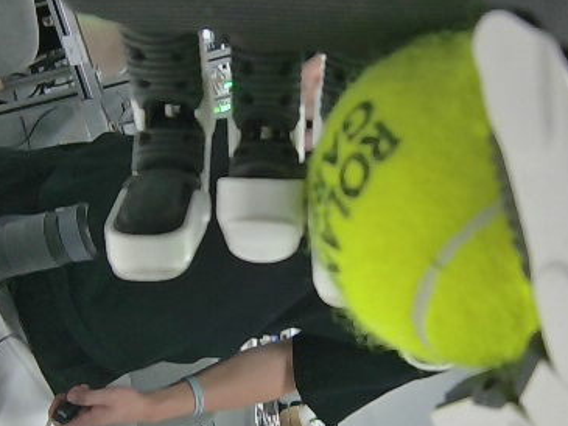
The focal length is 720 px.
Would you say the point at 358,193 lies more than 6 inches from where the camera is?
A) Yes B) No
B
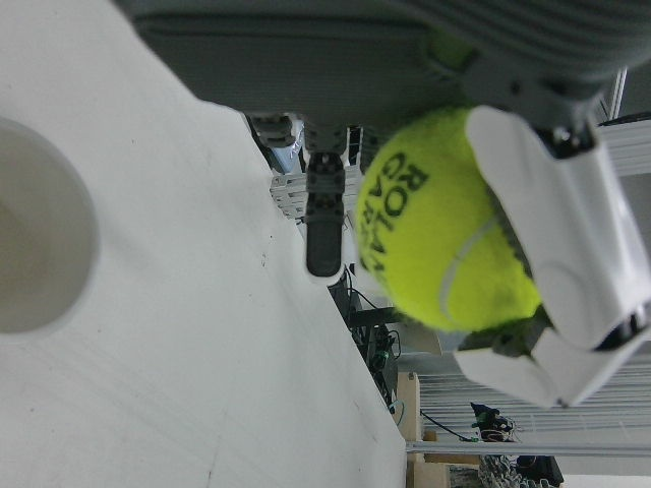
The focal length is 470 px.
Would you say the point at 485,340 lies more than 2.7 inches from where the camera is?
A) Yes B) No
A
